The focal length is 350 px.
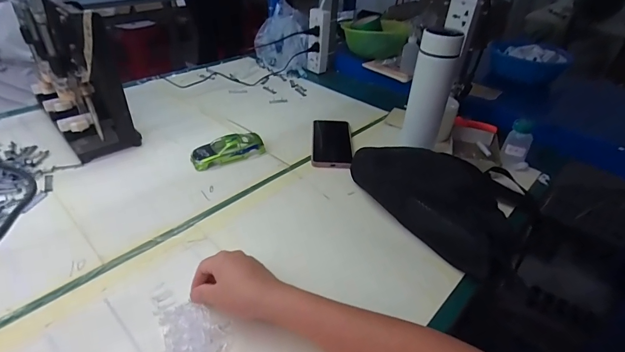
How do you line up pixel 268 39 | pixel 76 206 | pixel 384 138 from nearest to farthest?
pixel 76 206
pixel 384 138
pixel 268 39

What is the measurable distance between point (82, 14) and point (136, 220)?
30.8 centimetres

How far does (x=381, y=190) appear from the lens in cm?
53.1

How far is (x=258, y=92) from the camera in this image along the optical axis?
0.871 m

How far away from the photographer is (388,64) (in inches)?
35.13

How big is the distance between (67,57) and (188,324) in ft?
1.538

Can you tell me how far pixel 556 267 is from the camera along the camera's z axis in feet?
3.554

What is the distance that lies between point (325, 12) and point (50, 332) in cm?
83.9

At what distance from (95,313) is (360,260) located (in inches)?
12.45

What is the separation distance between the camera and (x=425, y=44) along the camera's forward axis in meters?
0.556

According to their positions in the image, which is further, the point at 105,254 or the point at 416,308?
the point at 105,254

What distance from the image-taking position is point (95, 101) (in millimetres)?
598

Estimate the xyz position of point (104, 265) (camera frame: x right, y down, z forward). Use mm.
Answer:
(-261, 112, 446)

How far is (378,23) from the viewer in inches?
37.27

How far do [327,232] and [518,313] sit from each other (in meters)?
0.736

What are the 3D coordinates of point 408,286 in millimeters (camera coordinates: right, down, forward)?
(118, 135, 433)

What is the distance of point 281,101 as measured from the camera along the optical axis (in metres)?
0.831

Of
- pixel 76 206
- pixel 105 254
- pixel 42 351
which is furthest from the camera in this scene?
pixel 76 206

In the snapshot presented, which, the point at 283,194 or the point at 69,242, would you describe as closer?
the point at 69,242

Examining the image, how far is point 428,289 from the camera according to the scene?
425 mm

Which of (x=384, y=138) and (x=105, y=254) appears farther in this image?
(x=384, y=138)

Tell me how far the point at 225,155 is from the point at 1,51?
76.3 cm

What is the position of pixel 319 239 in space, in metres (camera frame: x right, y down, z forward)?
(0.010, 0.090, 0.505)
